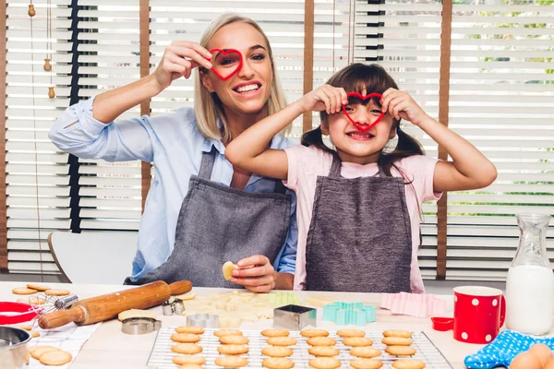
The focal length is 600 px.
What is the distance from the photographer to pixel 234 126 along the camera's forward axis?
222cm

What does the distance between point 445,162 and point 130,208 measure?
64.0 inches

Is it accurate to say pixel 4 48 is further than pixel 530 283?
Yes

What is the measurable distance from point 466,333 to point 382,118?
2.85 feet

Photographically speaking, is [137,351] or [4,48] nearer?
[137,351]

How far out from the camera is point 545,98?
9.59 ft

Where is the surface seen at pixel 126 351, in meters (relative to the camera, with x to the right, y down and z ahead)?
(-0.29, 0.32, 1.15)

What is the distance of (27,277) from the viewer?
302 centimetres

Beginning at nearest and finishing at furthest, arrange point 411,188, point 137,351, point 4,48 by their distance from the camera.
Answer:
point 137,351 < point 411,188 < point 4,48

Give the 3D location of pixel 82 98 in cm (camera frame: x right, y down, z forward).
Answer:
(-97, -43, 299)

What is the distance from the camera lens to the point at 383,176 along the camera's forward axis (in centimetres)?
194

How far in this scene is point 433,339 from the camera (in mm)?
1264

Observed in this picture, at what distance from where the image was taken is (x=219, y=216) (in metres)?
1.94

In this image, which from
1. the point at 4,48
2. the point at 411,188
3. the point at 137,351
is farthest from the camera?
the point at 4,48

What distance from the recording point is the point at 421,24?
120 inches

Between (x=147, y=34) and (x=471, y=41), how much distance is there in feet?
5.14

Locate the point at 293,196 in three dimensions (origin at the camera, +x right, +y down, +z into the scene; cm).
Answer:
(6, 4, 209)

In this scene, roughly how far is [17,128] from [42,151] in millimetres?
164

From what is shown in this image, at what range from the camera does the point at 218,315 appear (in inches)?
53.2

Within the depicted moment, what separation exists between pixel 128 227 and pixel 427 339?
205 cm

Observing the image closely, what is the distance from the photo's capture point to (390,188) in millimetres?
1868

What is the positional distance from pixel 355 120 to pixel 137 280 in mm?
879

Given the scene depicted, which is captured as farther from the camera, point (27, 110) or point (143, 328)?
point (27, 110)
